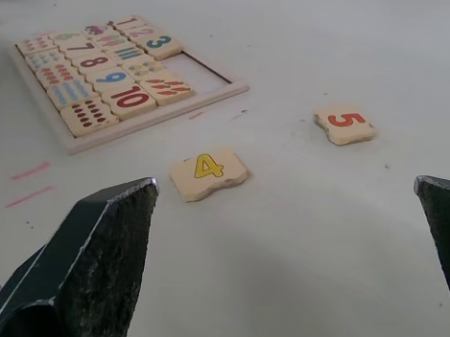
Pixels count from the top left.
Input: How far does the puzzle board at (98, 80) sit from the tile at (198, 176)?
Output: 5.4 in.
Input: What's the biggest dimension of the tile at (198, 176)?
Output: 1.5 in.
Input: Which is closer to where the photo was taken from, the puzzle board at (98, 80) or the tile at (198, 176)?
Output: The tile.
